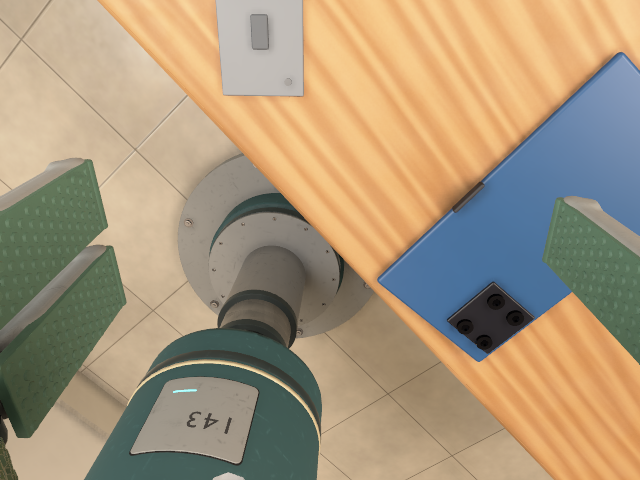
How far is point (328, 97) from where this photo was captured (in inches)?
15.65

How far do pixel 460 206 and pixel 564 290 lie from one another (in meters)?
0.143

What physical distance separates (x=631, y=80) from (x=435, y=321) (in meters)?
0.268

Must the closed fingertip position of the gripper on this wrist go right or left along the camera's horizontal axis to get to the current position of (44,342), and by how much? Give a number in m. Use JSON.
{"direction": "left", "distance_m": 0.083}

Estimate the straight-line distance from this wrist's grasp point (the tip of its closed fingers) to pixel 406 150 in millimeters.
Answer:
259

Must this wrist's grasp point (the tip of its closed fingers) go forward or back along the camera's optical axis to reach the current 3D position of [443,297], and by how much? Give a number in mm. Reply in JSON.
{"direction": "forward", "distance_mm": 288}

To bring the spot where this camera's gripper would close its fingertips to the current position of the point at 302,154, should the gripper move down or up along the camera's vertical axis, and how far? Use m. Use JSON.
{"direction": "up", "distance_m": 0.074}

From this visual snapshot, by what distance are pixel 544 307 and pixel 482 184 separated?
0.152 m

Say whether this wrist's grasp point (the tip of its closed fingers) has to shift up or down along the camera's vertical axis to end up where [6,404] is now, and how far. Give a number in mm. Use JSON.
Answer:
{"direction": "down", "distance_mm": 46}

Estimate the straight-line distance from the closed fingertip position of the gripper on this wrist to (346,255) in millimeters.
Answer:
286

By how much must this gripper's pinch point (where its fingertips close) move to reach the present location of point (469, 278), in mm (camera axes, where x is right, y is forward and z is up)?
(142, 277, -40)

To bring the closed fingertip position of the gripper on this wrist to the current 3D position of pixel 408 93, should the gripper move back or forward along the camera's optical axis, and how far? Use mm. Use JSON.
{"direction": "forward", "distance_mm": 216}

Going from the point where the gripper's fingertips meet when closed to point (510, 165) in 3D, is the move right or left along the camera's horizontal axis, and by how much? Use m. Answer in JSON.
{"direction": "right", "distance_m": 0.162}

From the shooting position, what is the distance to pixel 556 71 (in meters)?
0.378

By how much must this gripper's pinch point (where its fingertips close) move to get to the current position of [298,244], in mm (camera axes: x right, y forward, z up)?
(-55, 938, -14)

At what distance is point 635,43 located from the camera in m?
0.366

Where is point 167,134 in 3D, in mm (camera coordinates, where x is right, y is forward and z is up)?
(-388, 1184, 268)

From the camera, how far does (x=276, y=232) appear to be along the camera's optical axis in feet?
3.622

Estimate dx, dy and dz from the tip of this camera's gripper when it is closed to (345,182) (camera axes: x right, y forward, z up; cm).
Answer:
(2.0, 25.2, 5.0)

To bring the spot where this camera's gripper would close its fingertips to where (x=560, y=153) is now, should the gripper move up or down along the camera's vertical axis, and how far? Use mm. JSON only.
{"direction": "up", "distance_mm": 71}
